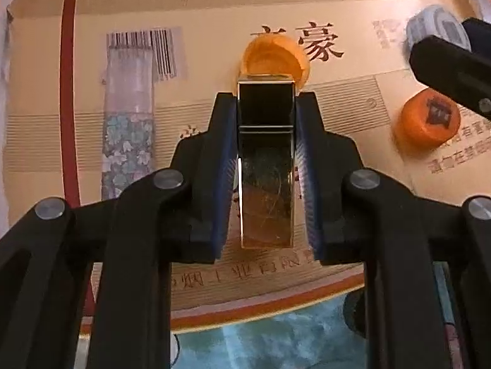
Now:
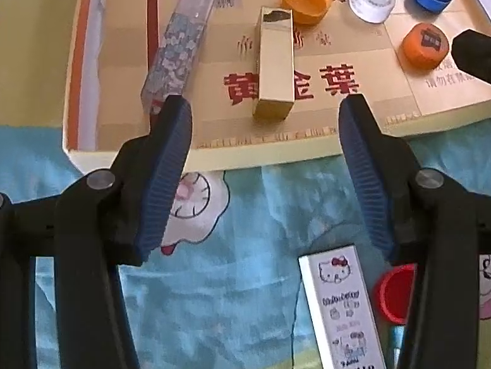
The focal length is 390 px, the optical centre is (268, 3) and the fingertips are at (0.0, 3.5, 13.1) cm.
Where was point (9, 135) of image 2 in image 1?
out of view
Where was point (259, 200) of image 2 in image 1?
[216, 352]
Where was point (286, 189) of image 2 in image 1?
[249, 339]
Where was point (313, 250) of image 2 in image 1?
out of view
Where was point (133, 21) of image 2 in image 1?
[41, 103]
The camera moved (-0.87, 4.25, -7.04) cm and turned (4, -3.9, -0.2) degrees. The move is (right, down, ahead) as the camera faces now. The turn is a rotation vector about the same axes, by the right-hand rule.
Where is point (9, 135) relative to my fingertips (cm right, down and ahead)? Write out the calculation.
Match in image 1: out of view, so can't triangulate
Estimated depth ≈ 15.5 cm
Right of the camera ≈ -13.0 cm
Down from the camera ≈ 6.6 cm
Offset = (right, down, depth) - fingertips = (-13.0, 6.6, 15.5) - (0.0, 3.5, 13.1) = (-13.0, 3.1, 2.4) cm
Would the fingertips close on that exact spot? no
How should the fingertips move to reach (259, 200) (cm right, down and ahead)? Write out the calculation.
Match in image 1: (216, 352)
Lens distortion: too large to triangulate
Estimated depth ≈ 16.1 cm
Right of the camera ≈ -0.4 cm
Down from the camera ≈ 8.9 cm
Offset = (right, down, depth) - fingertips = (-0.4, 8.9, 16.1) - (0.0, 3.5, 13.1) = (-0.4, 5.4, 3.0) cm
Would the fingertips close on that exact spot? no
